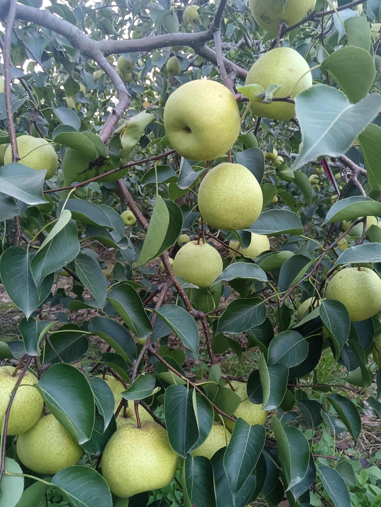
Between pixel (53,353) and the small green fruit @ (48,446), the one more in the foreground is the small green fruit @ (48,446).
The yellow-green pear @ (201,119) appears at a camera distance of 41 cm.
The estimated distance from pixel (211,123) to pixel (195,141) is 3 cm.
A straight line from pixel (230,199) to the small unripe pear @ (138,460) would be 30 cm long.
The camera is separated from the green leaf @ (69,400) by 41 cm.
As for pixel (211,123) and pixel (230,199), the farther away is pixel (230,199).
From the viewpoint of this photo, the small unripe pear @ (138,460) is 43 cm away.
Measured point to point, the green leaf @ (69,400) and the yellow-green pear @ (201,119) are 30 cm apart.
